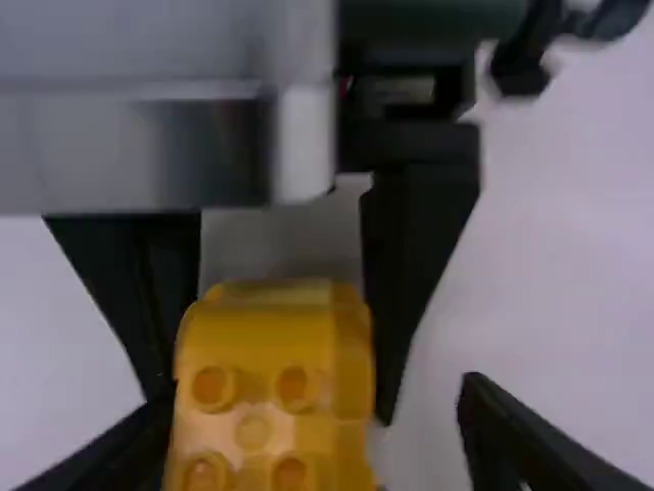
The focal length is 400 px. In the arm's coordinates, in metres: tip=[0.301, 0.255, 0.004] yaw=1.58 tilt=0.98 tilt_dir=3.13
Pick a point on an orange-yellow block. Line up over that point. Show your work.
Orange-yellow block: at (273, 358)
Going straight down, the gripper lands at: (331, 397)
Gap right in the image ~ -0.013 m
Gap up in the image ~ 0.006 m
Image right, in the arm's axes = (cos(yaw), sin(yaw)) = (cos(1.58), sin(1.58)) = (-0.009, 1.000)
Image up, in the arm's axes = (-sin(yaw), cos(yaw)) = (-1.000, -0.009)
Move = gap right * image right + gap up * image up = -0.013 * (-0.009, 1.000) + 0.006 * (-1.000, -0.009) = (-0.006, -0.013) m
Goal = tip + move = (0.301, 0.255) + (-0.006, -0.013) = (0.295, 0.242) m
Distance to move = sqrt((-0.006)**2 + (-0.013)**2) = 0.014 m
Lined up to begin with (within 0.02 m)? 0.014 < 0.02, so yes
